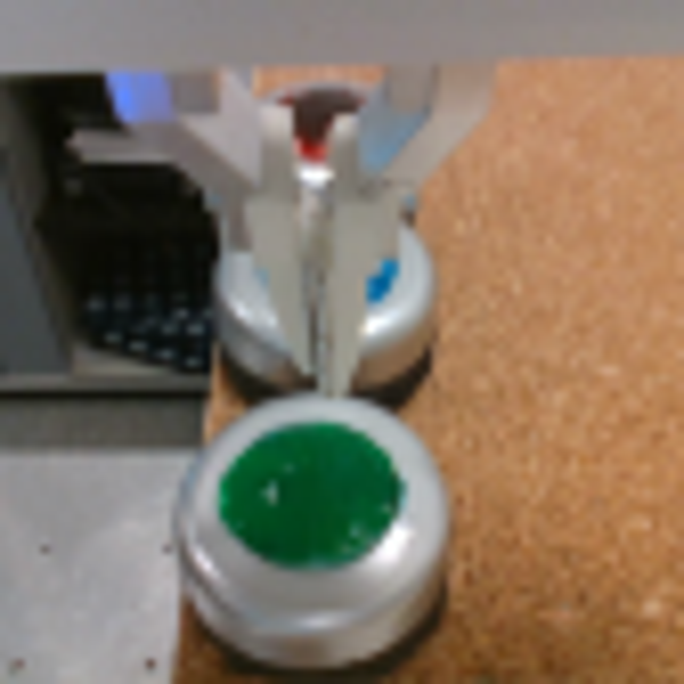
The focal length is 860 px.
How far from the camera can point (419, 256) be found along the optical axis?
0.871 feet

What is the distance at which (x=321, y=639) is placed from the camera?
0.645 feet

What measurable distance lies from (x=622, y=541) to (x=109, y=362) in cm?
177.0

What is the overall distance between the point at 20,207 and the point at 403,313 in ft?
4.931

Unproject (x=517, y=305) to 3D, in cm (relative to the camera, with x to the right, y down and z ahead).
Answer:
(6.0, -1.4, 30.6)

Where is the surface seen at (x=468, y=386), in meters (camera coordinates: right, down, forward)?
(0.039, 0.014, 0.281)

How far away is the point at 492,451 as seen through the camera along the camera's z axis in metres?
0.264

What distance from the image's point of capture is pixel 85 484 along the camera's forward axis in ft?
2.531

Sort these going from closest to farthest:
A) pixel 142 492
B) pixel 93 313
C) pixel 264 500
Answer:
pixel 264 500 < pixel 142 492 < pixel 93 313

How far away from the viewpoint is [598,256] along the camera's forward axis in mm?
324

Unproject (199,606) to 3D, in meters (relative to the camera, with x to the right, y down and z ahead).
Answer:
(-0.036, 0.064, 0.208)

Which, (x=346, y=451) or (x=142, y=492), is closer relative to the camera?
(x=346, y=451)

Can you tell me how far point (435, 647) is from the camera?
8.74 inches

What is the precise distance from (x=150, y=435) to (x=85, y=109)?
68.4 cm

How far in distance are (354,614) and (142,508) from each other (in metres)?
0.594

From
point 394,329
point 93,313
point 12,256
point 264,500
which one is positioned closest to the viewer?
point 264,500

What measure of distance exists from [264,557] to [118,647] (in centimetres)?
53.3

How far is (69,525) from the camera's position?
74.4cm

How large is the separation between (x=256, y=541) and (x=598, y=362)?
0.143m

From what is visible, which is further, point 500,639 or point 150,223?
point 150,223

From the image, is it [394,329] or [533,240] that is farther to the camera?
[533,240]

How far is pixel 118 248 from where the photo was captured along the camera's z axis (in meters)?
2.047

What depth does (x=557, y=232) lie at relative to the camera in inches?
13.13
